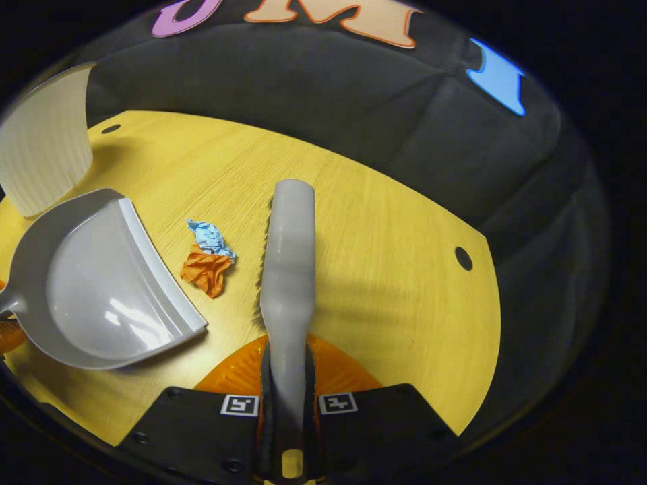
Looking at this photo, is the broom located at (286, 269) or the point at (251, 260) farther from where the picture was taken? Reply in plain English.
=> In terms of distance to the camera, between the broom located at (286, 269) and the point at (251, 260) the larger belongs to the point at (251, 260).
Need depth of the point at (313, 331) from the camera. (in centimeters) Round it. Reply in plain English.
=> In this image, the depth of the point at (313, 331) is roughly 18 cm.
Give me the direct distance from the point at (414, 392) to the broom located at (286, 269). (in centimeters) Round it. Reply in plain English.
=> From the point at (414, 392) to the broom located at (286, 269) it is 10 cm.
